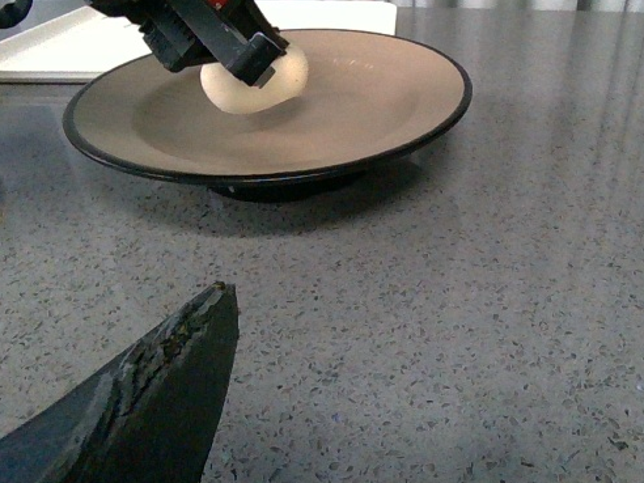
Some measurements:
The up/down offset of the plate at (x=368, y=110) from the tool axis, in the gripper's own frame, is 6 cm down.
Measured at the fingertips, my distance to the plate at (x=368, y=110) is 25 cm.
